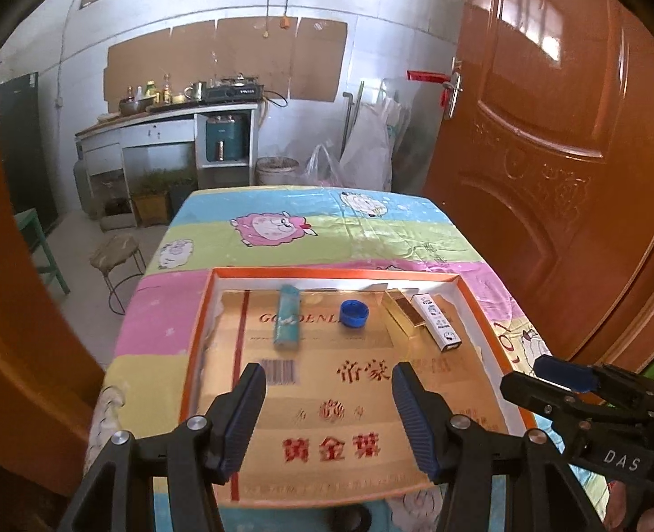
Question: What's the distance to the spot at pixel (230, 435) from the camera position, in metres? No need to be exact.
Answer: 0.07 m

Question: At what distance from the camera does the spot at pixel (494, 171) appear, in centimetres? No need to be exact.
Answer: 66 cm

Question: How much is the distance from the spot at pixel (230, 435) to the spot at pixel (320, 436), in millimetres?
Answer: 141 mm

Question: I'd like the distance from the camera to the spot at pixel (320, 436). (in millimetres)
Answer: 182 mm

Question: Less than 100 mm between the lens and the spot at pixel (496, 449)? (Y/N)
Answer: Y

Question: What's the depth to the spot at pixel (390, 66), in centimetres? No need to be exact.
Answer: 162 cm

